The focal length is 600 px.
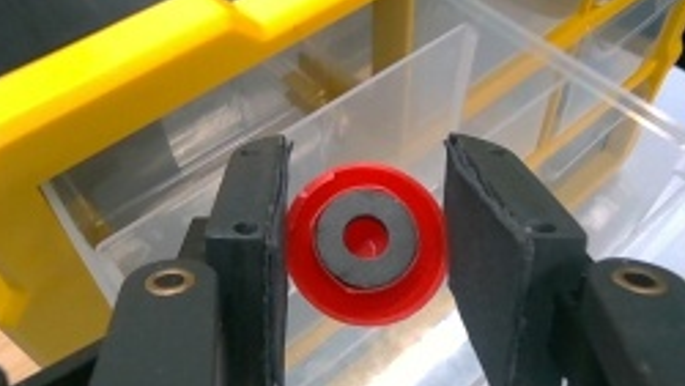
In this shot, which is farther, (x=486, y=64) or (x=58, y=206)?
(x=486, y=64)

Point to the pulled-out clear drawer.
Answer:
[546,179]

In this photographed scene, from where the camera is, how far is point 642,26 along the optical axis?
0.320 meters

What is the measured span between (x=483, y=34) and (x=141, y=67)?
0.094 metres

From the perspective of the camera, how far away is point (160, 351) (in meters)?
0.057

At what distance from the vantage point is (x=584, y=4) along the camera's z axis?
280mm

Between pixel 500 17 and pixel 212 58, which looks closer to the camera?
pixel 212 58

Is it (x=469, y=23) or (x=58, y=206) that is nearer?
(x=58, y=206)

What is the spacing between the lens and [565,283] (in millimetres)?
77

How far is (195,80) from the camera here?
0.134 metres

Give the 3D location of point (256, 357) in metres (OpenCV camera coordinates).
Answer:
(-0.011, 0.021, 0.078)

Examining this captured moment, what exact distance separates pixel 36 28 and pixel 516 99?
0.127m

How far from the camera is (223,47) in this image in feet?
0.437

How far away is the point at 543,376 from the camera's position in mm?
81

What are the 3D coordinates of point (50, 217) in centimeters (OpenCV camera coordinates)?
(-6.5, 0.5, 12.8)

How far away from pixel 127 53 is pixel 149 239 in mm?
41

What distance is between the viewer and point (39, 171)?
0.391 ft
